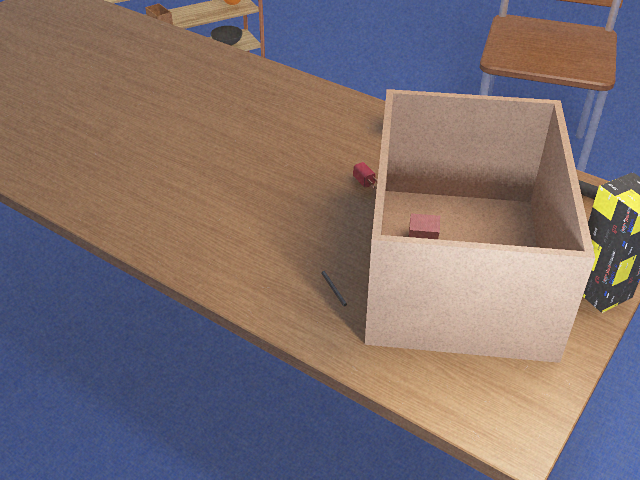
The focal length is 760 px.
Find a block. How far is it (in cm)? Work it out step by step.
Pixel: (424, 226)
Opposite edges: (409, 225), (439, 227)
Size in pixels = sqrt((439 - 409)^2 + (227 - 225)^2) = 30 px
Real size: about 5.2 cm
Distance = focal length * real size / size in pixels = 760 * 5.2 / 30 = 131.7 cm
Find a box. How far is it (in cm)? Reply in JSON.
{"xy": [615, 243], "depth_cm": 116.6}
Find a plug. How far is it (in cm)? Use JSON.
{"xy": [364, 175], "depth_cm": 147.3}
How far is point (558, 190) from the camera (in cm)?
122.5
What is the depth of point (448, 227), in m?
1.401
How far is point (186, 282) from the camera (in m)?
1.296
